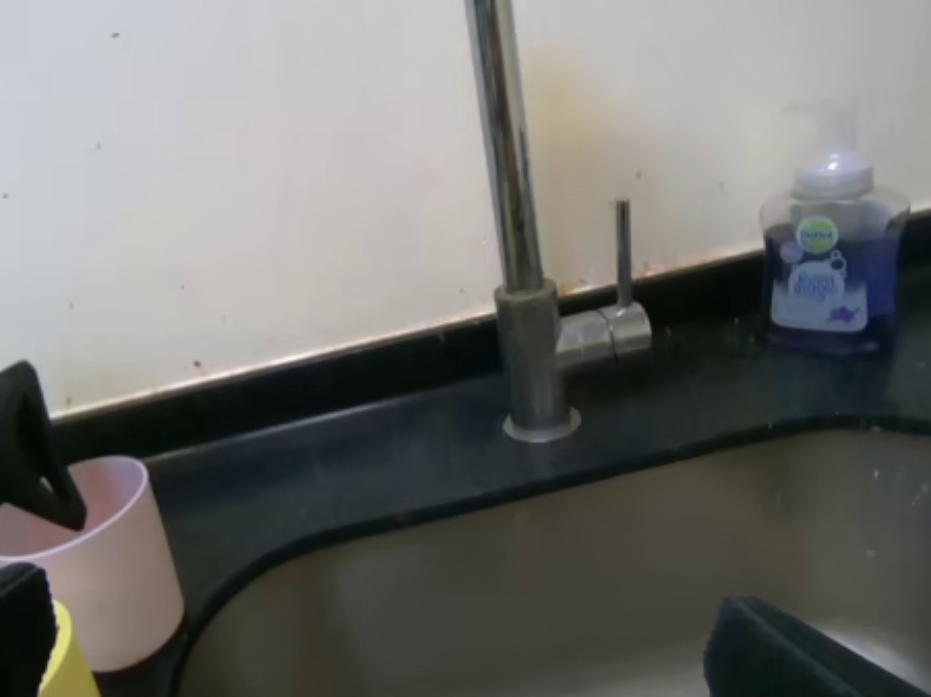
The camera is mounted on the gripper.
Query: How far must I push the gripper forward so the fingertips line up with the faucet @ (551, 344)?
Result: About 26.8 centimetres along the axis.
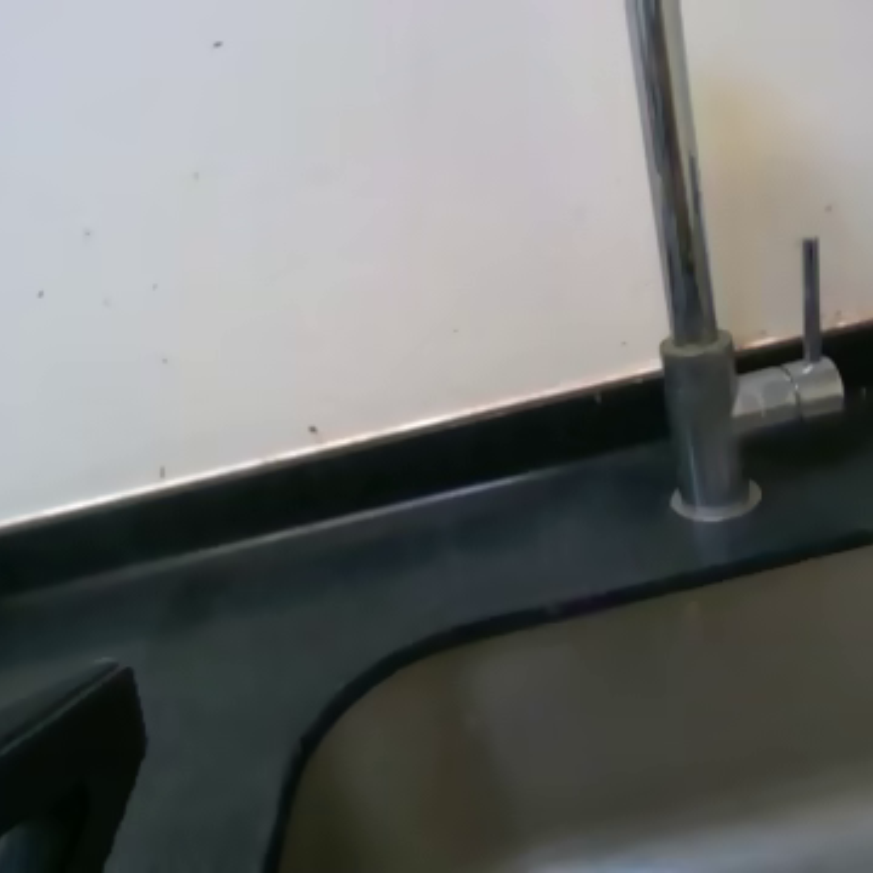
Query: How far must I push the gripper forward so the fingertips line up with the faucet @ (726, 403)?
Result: About 26.8 centimetres along the axis.
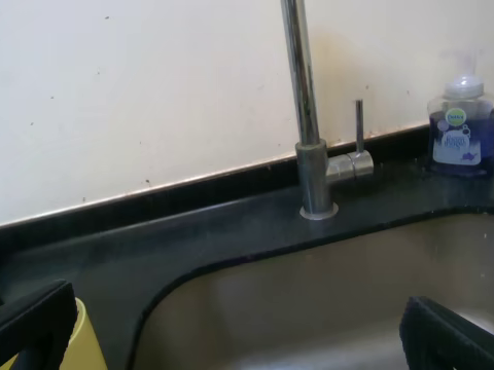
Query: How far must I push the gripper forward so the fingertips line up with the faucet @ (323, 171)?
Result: About 26.8 centimetres along the axis.
